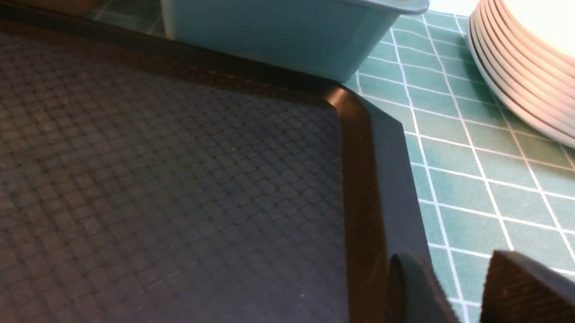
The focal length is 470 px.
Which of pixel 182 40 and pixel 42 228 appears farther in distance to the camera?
pixel 182 40

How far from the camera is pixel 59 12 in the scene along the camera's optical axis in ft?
1.224

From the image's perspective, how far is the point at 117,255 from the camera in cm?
23.1

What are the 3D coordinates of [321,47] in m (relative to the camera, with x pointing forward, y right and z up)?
(0.390, 0.028, 0.095)

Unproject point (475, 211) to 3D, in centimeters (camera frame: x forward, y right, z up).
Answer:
(33.5, 13.4, -3.6)

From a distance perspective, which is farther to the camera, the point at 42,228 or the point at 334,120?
the point at 334,120

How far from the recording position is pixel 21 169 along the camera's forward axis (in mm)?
256

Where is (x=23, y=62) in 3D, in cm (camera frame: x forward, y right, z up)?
(32.7, -18.3, 6.9)

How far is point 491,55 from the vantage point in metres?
0.440

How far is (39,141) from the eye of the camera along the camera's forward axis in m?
0.274

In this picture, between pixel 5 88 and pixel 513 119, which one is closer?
pixel 5 88

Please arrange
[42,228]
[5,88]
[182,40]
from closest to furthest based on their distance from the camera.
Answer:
[42,228] < [5,88] < [182,40]

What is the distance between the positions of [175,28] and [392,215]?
0.236 metres

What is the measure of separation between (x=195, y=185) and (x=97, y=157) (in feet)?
0.193

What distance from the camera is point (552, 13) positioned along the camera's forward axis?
54.8 cm

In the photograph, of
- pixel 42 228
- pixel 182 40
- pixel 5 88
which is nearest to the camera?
pixel 42 228

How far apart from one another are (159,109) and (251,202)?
10.1 centimetres

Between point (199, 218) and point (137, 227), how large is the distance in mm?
33

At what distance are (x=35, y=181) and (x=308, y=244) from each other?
0.153 meters

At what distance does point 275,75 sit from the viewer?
1.272ft

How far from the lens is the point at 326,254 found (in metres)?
0.264

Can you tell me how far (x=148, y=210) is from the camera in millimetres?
256

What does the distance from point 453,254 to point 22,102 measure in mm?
288
